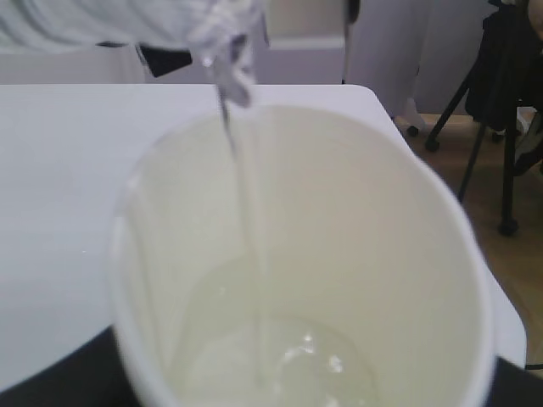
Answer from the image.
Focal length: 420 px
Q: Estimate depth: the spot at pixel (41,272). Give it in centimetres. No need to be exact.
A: 29 centimetres
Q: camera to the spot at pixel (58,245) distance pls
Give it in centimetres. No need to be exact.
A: 31 centimetres
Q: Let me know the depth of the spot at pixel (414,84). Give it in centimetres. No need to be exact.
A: 213 centimetres
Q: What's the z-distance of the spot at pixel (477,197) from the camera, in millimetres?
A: 1790 millimetres
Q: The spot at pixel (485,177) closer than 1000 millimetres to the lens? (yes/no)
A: no
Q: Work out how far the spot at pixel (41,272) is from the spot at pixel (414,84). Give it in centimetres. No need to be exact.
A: 213 centimetres
